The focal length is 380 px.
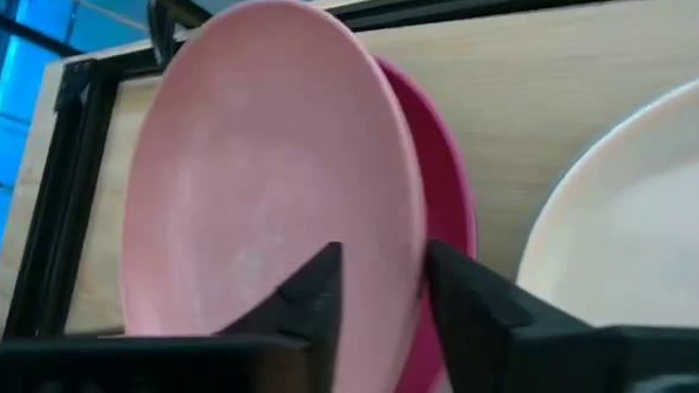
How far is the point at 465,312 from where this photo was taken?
76mm

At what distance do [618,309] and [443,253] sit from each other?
0.091m

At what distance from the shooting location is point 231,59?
186mm

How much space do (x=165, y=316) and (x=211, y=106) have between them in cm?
12.0

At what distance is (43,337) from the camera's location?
395 mm

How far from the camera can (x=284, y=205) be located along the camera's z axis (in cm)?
19.3

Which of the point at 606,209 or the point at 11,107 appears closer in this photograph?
the point at 606,209

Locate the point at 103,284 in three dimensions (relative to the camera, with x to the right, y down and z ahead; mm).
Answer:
(-249, 89, 383)

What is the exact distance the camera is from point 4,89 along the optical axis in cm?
230.9

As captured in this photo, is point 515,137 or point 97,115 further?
point 97,115

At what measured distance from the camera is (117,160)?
41.1 centimetres

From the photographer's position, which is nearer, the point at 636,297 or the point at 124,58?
the point at 636,297

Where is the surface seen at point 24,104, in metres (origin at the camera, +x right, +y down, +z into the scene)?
(-2.063, -0.580, 2.380)

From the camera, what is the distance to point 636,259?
0.454ft

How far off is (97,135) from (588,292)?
48.2cm

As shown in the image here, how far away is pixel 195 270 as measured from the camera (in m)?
0.221

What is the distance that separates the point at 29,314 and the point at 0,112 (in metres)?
2.697
